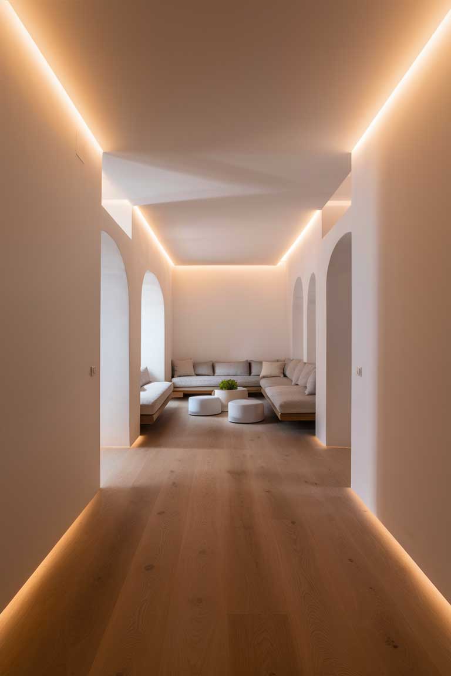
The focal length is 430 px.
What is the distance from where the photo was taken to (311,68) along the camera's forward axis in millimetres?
2506

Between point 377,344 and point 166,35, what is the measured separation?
227 centimetres

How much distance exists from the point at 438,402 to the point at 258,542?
1414mm

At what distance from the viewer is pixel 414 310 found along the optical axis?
2424 millimetres

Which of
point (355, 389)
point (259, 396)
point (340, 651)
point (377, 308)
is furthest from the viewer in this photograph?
point (259, 396)

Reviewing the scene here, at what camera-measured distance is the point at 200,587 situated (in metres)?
2.22

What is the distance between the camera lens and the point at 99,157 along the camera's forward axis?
3531mm

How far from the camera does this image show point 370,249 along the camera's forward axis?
3.16 meters

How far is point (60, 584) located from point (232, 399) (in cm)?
524

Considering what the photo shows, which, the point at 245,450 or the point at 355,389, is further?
the point at 245,450

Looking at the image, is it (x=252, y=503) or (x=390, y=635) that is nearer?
(x=390, y=635)

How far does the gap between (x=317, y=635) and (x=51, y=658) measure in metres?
1.10

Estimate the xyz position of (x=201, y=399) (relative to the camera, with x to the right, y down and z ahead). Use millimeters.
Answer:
(-397, 999, 6988)

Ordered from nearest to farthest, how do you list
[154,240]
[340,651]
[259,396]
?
1. [340,651]
2. [154,240]
3. [259,396]

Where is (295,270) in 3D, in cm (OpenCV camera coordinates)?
(129, -125, 791)

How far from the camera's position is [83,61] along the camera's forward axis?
2.45 metres

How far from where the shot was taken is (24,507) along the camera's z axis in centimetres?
216

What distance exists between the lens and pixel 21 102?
85.0 inches

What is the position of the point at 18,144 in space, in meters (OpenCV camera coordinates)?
(-1.02, -0.96, 2.12)

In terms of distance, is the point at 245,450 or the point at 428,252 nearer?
the point at 428,252

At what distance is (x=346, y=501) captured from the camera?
133 inches

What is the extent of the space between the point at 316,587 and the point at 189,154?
3.28m

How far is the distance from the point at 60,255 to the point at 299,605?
7.73ft
